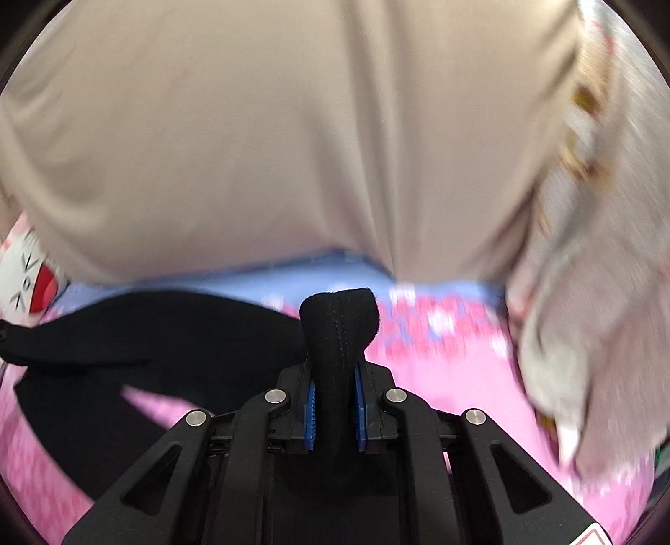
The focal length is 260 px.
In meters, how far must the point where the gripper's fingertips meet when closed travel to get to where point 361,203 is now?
0.221

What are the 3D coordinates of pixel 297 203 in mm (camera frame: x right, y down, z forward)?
(-47, -97, 304)

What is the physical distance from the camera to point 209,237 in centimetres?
30.9

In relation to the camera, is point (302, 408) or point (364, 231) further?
point (364, 231)

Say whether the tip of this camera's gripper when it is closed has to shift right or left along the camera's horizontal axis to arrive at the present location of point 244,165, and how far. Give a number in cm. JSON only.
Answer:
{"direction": "left", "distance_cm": 10.1}

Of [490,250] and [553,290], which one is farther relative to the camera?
[490,250]

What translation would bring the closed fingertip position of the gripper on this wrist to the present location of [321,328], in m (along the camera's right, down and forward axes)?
(-0.007, -0.018, -0.024)

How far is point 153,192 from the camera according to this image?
0.789 ft

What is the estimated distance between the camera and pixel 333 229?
34.8 cm

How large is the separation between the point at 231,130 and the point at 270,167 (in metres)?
0.063

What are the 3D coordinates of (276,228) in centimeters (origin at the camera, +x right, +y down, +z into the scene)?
(-7.7, -7.1, 32.6)

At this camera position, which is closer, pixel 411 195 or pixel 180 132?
pixel 180 132

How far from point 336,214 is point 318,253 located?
82 millimetres

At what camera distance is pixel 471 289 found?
0.367 meters

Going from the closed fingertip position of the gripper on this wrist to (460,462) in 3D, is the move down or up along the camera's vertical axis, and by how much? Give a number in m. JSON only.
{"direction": "down", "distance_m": 0.020}

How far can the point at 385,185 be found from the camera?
0.914 ft

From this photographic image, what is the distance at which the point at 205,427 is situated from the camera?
0.064m

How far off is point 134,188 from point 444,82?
37.0 cm

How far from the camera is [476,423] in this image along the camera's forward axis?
2.55 inches

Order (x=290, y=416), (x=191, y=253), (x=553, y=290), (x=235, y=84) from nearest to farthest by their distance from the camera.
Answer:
(x=290, y=416)
(x=235, y=84)
(x=553, y=290)
(x=191, y=253)

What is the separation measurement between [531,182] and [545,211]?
0.058m

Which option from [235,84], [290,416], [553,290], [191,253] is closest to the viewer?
[290,416]

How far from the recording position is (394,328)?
0.335 m

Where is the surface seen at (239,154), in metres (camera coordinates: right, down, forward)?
(-0.103, -0.138, 0.240)

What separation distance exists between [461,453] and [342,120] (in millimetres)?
277

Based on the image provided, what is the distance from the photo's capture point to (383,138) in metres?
0.239

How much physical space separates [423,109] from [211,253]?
0.323m
